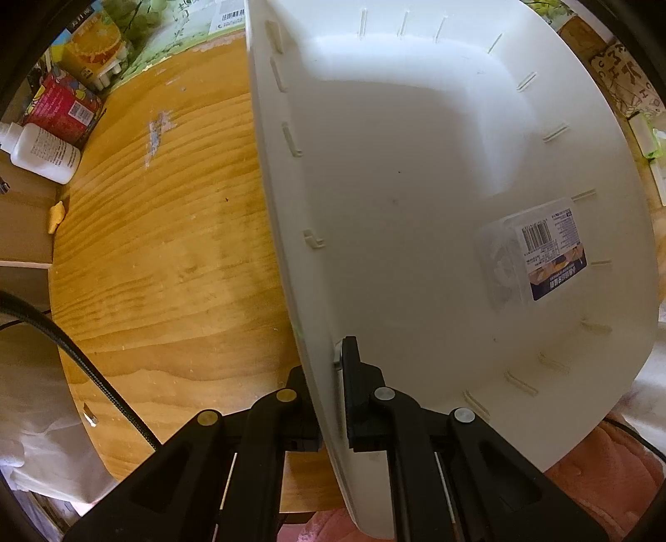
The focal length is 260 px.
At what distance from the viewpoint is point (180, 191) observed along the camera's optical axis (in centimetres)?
15.4

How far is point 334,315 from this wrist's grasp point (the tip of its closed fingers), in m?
0.022

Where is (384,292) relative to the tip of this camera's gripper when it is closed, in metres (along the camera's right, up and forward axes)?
(0.031, 0.027, 0.020)

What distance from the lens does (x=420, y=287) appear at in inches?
5.93

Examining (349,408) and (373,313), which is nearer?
(349,408)

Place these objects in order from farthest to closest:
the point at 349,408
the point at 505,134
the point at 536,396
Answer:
1. the point at 505,134
2. the point at 536,396
3. the point at 349,408

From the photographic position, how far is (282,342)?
15.7 cm

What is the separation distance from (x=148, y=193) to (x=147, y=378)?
0.482 ft

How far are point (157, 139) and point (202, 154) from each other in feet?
0.189

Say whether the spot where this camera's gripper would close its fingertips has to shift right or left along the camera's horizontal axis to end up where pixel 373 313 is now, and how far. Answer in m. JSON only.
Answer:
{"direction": "right", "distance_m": 0.024}

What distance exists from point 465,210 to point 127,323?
26.9cm

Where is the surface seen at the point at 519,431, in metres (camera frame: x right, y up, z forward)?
(0.148, -0.120, 0.134)

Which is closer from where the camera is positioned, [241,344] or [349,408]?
[349,408]

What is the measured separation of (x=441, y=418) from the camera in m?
0.068

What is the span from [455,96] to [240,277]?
0.232 metres

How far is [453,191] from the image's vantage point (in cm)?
15.6

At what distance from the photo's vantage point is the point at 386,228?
0.153 metres

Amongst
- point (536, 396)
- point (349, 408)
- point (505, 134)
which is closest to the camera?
point (349, 408)

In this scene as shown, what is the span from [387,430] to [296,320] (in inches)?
1.75

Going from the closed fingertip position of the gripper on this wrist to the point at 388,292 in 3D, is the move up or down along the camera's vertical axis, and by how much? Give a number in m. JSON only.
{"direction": "up", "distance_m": 0.027}

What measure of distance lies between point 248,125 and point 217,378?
0.183m

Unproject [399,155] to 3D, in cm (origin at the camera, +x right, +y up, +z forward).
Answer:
(4.5, 8.5, 15.6)

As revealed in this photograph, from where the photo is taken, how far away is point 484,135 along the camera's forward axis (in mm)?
163

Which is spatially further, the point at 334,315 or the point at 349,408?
the point at 334,315

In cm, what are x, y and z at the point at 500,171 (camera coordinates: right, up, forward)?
(13.5, 8.8, 16.1)

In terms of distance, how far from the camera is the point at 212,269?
155 millimetres

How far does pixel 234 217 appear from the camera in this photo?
156 mm
